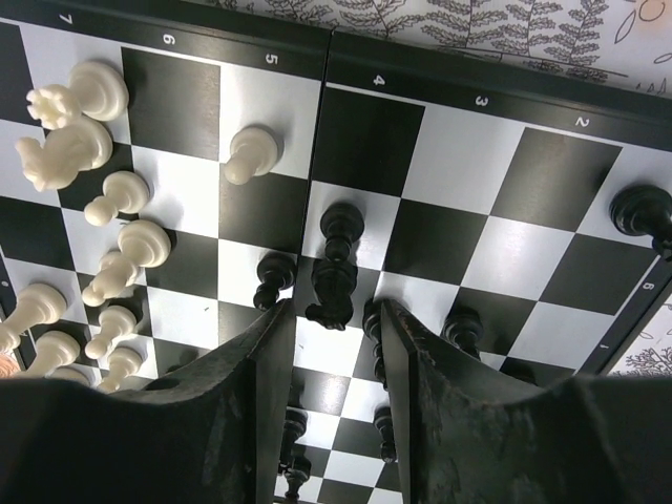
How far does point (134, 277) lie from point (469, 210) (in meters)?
0.131

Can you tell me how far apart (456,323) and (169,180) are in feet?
0.402

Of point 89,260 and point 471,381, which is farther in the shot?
point 89,260

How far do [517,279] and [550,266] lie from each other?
0.013 m

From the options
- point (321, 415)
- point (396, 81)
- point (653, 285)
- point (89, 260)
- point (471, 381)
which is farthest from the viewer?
point (321, 415)

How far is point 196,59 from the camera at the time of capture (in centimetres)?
12.5

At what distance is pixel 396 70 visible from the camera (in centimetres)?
12.2

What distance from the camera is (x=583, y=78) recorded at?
0.132 meters

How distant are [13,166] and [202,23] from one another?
0.094 metres

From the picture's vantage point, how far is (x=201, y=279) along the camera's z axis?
0.565 feet

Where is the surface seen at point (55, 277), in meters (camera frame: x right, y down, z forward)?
(-0.126, 0.009, 0.180)

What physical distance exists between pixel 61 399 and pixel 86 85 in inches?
4.80

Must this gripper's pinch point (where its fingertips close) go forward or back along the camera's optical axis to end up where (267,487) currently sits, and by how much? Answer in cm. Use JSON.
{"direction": "back", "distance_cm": 5.0}

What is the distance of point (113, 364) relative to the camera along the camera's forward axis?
0.195 m

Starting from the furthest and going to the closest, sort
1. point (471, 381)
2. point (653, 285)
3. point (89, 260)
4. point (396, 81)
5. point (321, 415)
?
point (321, 415)
point (89, 260)
point (653, 285)
point (396, 81)
point (471, 381)

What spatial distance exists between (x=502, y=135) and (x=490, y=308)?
0.070 metres

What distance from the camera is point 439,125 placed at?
0.423 feet

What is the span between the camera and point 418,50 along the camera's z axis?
120 mm

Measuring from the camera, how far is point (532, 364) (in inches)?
7.07

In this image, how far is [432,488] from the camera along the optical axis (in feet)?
0.238

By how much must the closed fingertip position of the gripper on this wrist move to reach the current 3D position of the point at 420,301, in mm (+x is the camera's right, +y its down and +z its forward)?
(34, -1, 18)

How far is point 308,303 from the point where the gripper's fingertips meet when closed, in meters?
0.027

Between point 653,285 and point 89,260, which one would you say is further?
point 89,260

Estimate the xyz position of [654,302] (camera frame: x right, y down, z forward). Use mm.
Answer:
(121, 18, 156)

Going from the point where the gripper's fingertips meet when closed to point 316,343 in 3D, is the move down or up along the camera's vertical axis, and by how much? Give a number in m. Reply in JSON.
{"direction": "down", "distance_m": 0.020}

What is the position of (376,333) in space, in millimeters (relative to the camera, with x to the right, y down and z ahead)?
(15, 32, 169)

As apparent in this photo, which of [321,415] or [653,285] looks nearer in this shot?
[653,285]
